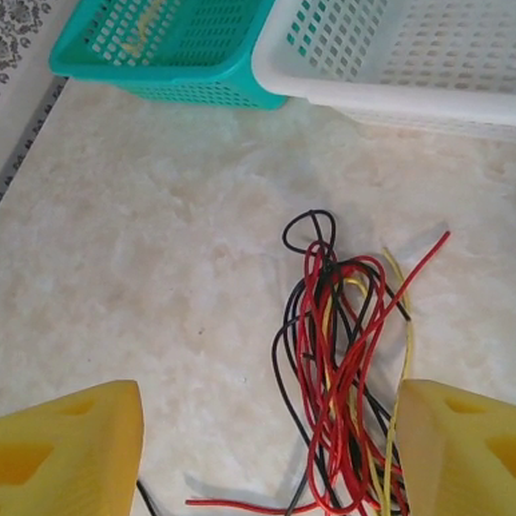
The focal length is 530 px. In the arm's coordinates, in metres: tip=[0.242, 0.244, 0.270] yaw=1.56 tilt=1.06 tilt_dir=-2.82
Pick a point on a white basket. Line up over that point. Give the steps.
White basket: at (513, 11)
Where the gripper would land: (499, 472)
Offset right in the picture ≈ 0.079 m
Offset up in the picture ≈ 0.311 m
Picture right, in the arm's axes = (cos(yaw), sin(yaw)) = (cos(1.56), sin(1.56)) = (0.011, 1.000)
Picture up, in the arm's axes = (-sin(yaw), cos(yaw)) = (-1.000, 0.011)
Move = offset right × picture right + offset up × picture up = 0.079 × (0.011, 1.000) + 0.311 × (-1.000, 0.011) = (-0.310, 0.082) m
Target = tip + move = (0.242, 0.244) + (-0.310, 0.082) = (-0.068, 0.326) m
Length of the move = √((-0.310)² + 0.082²) = 0.321 m
Already lined up (within 0.02 m)? 0.321 ≥ 0.02, so no
